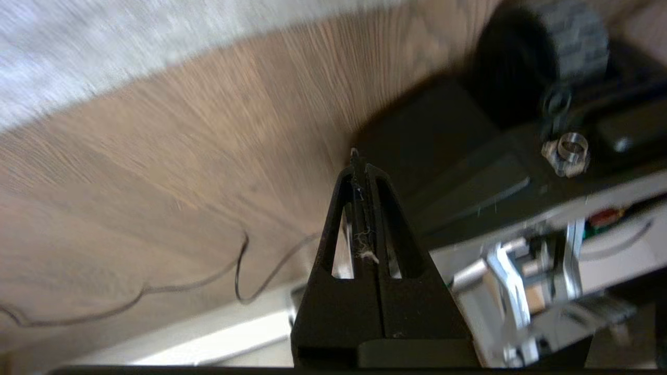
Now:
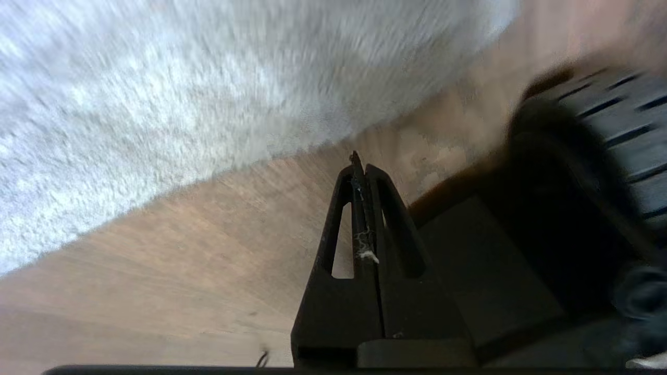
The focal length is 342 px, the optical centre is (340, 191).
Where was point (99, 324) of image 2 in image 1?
[131, 175]
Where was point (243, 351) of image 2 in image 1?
[231, 234]
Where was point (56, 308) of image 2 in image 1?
[104, 148]
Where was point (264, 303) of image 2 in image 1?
[266, 178]
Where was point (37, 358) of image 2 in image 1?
[68, 203]
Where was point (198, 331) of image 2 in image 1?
[205, 200]
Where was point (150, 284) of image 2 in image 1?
[188, 136]
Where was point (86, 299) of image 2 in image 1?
[131, 143]
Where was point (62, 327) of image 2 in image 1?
[100, 172]
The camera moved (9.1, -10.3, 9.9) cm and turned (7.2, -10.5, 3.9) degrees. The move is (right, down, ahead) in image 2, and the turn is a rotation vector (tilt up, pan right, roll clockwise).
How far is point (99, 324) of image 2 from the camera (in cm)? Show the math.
In image 1: (131, 175)
Lens distortion: small
Without the rotation = (131, 175) rotated by (-7.2, 10.5, -3.9) degrees = (209, 229)
Shift in x = 209 - 99 = 110 px
Pixels from centre = 209 - 340 = -131 px
Depth = (focal length * move right - pixels from centre * move ahead) / shift = (342 * 9.1 - (-131) * 9.9) / 110 = (3112.2 - (-1296.9)) / 110 = 4409.1 / 110 = 40.1 cm
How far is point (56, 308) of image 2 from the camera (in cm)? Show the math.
In image 1: (104, 148)
Lens distortion: too large to triangulate
Depth by eye ≈ 34.7 cm
